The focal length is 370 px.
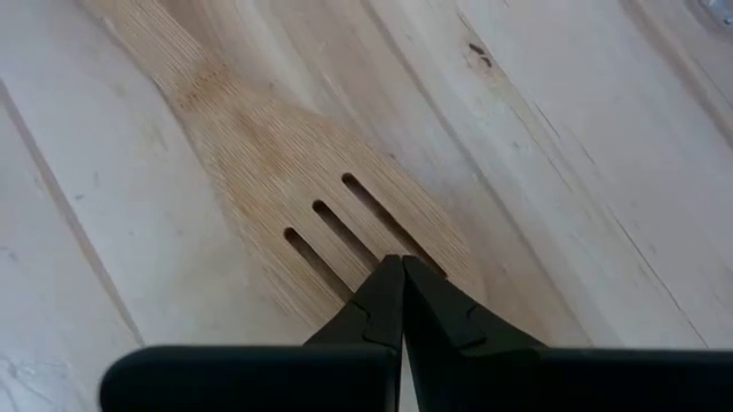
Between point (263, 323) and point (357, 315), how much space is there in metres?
0.065

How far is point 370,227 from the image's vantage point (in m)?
0.120

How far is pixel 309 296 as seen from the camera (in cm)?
11.9

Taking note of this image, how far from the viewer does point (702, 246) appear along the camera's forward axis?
12.1 centimetres

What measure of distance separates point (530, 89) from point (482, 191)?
39mm

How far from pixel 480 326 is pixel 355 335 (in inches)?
0.84

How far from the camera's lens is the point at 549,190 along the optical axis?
0.123 meters

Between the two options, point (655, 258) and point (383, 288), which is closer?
point (383, 288)

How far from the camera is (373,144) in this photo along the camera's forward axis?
12.3 cm

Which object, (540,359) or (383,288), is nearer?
(540,359)

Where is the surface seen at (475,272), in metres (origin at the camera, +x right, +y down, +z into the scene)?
(0.034, 0.020, 0.117)

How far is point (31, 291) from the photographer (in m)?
0.120

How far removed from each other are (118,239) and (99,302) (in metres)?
0.021

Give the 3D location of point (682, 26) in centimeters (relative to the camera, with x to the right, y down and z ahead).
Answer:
(10.9, -6.3, 12.8)

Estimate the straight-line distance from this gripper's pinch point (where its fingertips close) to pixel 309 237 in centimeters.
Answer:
3.2

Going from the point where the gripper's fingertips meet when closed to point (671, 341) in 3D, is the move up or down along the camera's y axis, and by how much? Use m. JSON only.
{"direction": "down", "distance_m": 0.024}

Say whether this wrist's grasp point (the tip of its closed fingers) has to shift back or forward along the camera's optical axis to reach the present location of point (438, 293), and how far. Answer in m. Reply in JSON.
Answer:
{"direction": "back", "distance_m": 0.032}

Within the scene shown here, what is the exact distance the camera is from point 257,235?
121 millimetres

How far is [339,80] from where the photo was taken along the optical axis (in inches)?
4.98

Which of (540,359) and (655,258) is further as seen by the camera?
(655,258)

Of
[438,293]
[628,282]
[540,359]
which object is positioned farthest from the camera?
[628,282]

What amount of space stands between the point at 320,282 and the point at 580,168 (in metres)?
0.093

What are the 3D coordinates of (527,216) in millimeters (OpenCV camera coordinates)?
(53, 3, 122)

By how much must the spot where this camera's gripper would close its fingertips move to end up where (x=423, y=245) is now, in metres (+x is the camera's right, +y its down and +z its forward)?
(0.008, -0.007, 0.010)

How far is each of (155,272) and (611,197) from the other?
152mm

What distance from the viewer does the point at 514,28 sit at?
0.128 meters

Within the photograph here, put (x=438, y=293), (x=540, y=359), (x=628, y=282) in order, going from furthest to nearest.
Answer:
(x=628, y=282) → (x=438, y=293) → (x=540, y=359)
